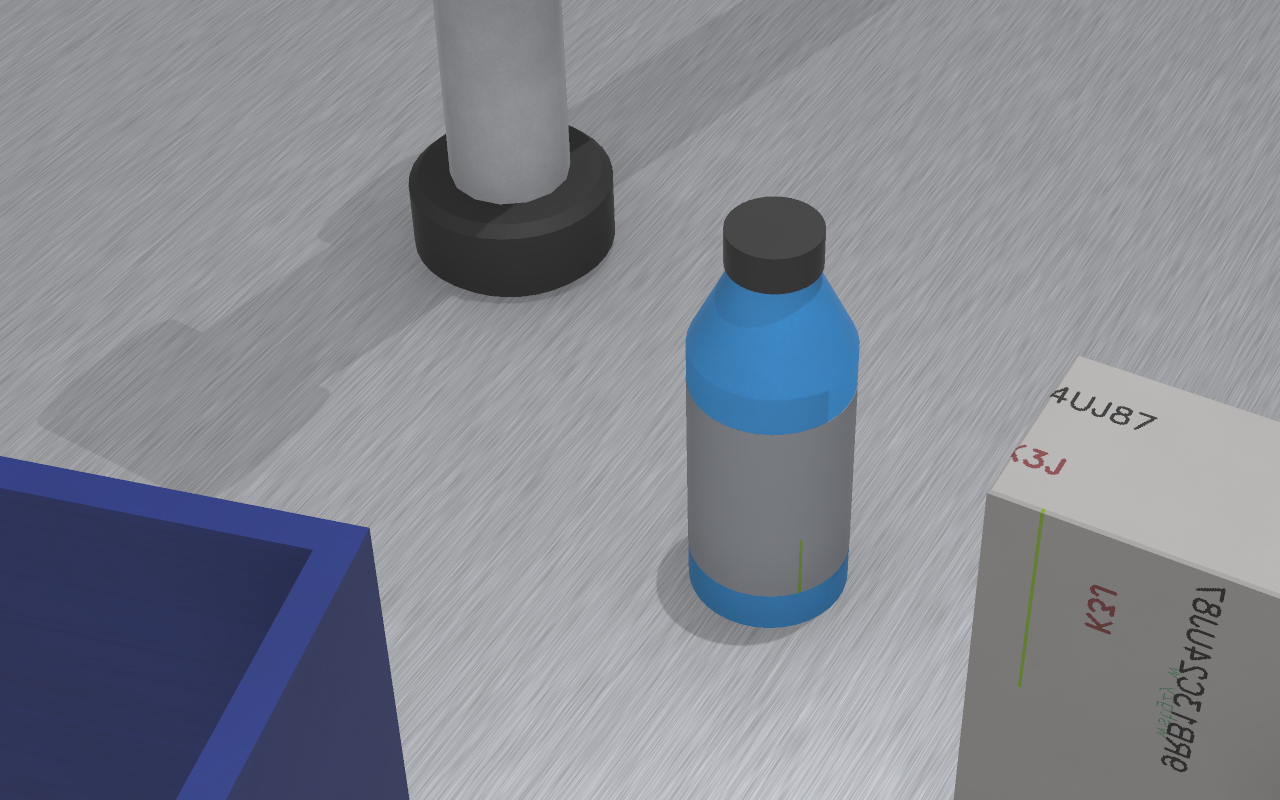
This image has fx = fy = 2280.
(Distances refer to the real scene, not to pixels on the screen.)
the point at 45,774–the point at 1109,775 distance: 27.6 cm.
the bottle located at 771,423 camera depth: 68.0 cm.
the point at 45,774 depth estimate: 54.8 cm.
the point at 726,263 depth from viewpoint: 66.7 cm.
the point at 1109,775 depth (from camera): 61.1 cm.
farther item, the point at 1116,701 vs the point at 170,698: The point at 1116,701.
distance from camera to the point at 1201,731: 58.2 cm.
